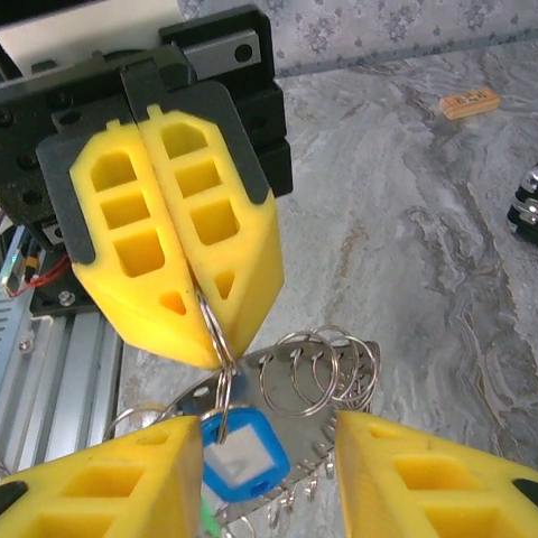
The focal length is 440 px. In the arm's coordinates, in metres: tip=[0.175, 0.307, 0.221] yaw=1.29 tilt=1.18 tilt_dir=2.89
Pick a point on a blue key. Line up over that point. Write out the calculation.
Blue key: pixel (239, 454)
Spot straight below the gripper: (275, 461)
Error right in the image ≈ -0.009 m
Error up in the image ≈ 0.002 m
Image right, in the arm's axes = (cos(yaw), sin(yaw)) = (cos(1.29), sin(1.29)) = (0.277, 0.961)
Image up, in the arm's axes = (-sin(yaw), cos(yaw)) = (-0.961, 0.277)
Move = error right * image right + error up * image up = -0.009 * (0.277, 0.961) + 0.002 * (-0.961, 0.277) = (-0.004, -0.008) m
Target = tip + move = (0.175, 0.307) + (-0.004, -0.008) = (0.171, 0.299) m
Length of the move = sqrt((-0.004)^2 + (-0.008)^2) = 0.009 m
Lined up before moving (within 0.02 m)? 0.009 < 0.02, so yes
